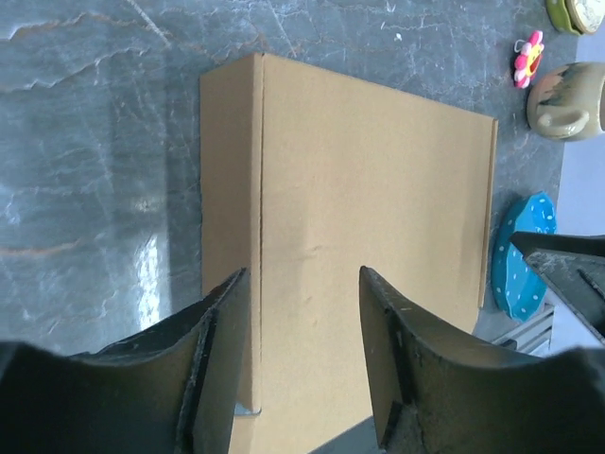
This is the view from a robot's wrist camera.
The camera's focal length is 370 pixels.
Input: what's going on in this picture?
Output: a black two-fingered gripper is over a brown cardboard box on a dark marbled surface, with a mug, a blue plate and a small pink and yellow item off to the right.
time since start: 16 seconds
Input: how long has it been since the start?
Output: 16 seconds
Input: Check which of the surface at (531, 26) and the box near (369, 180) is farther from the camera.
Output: The surface at (531, 26), by depth.
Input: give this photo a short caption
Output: gripper above a cardboard box
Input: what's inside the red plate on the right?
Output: the plate is blue, and it looks empty
